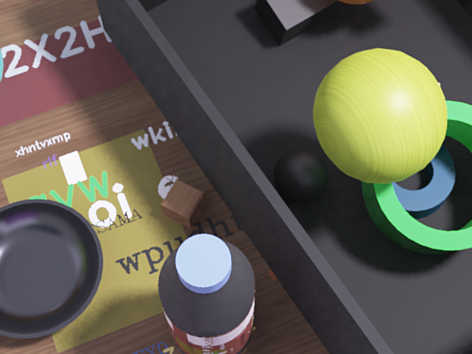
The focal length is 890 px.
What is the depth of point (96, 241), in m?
0.62
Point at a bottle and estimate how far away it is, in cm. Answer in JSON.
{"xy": [208, 296], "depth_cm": 49.4}
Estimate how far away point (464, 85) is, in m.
0.69
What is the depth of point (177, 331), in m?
0.54
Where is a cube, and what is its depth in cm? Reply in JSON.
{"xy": [184, 203], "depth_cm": 63.3}
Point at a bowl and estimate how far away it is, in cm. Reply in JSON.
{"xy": [46, 267], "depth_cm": 63.5}
